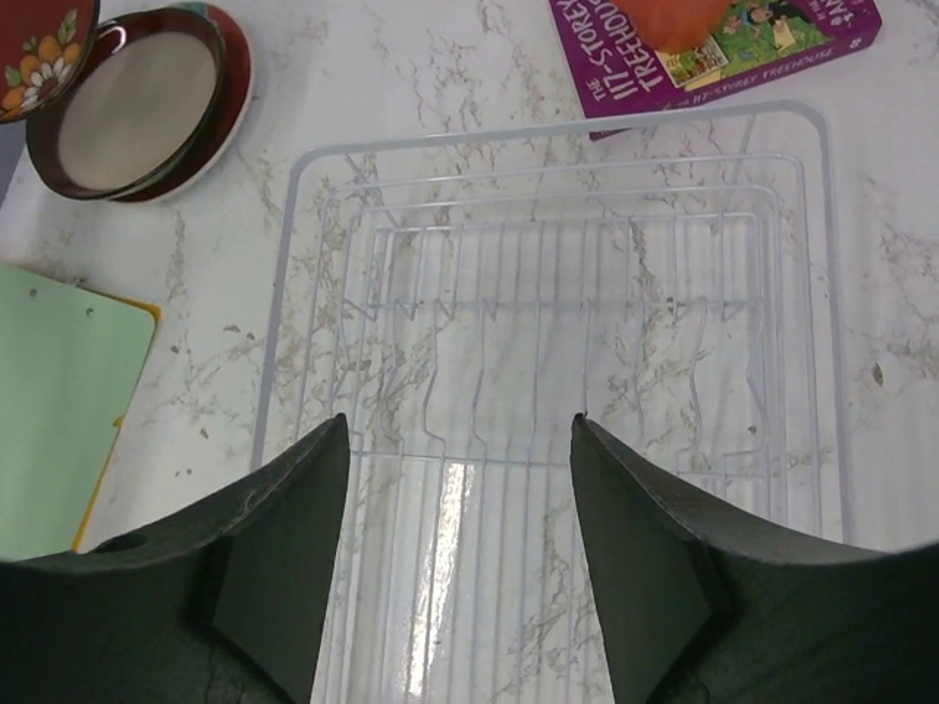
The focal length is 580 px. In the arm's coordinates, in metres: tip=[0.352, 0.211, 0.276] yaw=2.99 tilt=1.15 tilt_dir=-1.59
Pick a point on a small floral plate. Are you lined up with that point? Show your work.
Small floral plate: at (47, 35)
Where the gripper would land, going straight down: (574, 480)
Gap right in the image ≈ -0.318 m
Gap up in the image ≈ 0.292 m
Image right, in the arm's axes = (cos(yaw), sin(yaw)) = (cos(2.99), sin(2.99)) = (-0.989, 0.151)
Image up, in the arm's axes = (-sin(yaw), cos(yaw)) = (-0.151, -0.989)
Move = gap right * image right + gap up * image up = -0.318 * (-0.989, 0.151) + 0.292 * (-0.151, -0.989) = (0.270, -0.337) m
New position = tip + move = (0.352, 0.211) + (0.270, -0.337) = (0.622, -0.126) m
Distance to move = sqrt(0.270^2 + (-0.337)^2) = 0.432 m
Lined up (within 0.02 m)? 0.432 >= 0.02, so no
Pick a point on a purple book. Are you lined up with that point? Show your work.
Purple book: at (765, 40)
Where the gripper would land, going straight down: (574, 480)
Gap right in the image ≈ 0.151 m
Gap up in the image ≈ 0.292 m
Image right, in the arm's axes = (cos(yaw), sin(yaw)) = (cos(2.99), sin(2.99)) = (-0.989, 0.151)
Image up, in the arm's axes = (-sin(yaw), cos(yaw)) = (-0.151, -0.989)
Move = gap right * image right + gap up * image up = 0.151 * (-0.989, 0.151) + 0.292 * (-0.151, -0.989) = (-0.193, -0.266) m
New position = tip + move = (0.352, 0.211) + (-0.193, -0.266) = (0.159, -0.055) m
Distance to move = sqrt((-0.193)^2 + (-0.266)^2) = 0.329 m
Lined up (within 0.02 m)? 0.329 >= 0.02, so no
